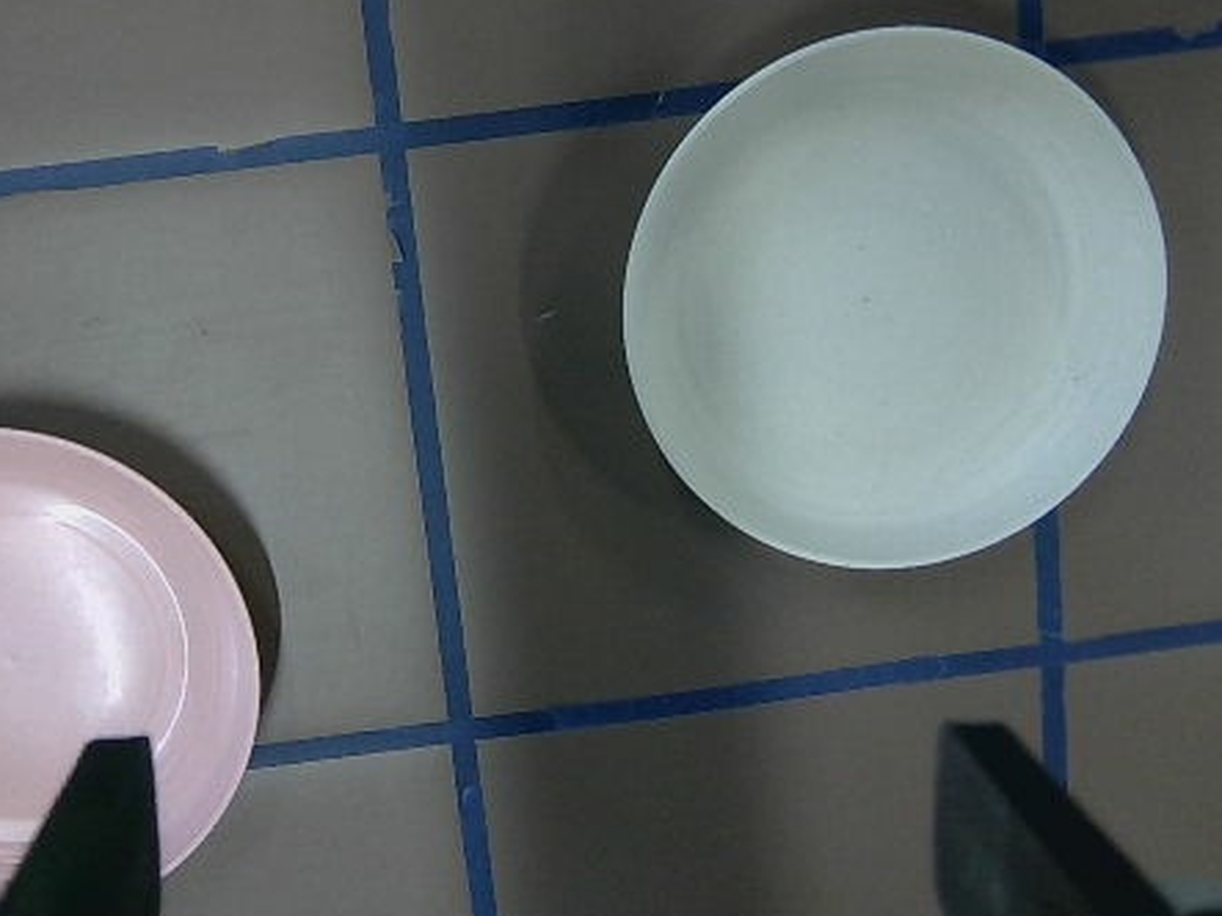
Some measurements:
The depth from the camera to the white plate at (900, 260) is 19.2 inches.
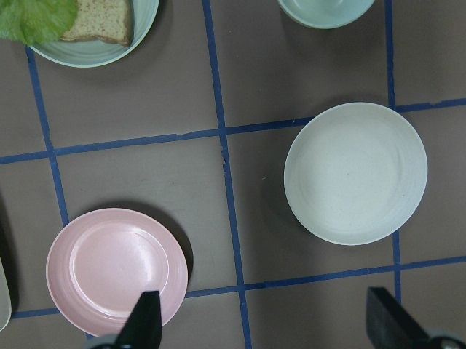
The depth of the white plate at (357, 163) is 19.1 inches.
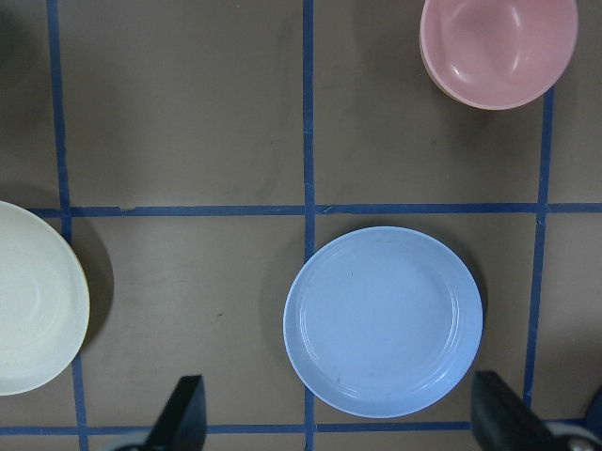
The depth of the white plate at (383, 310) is 18.0 inches.
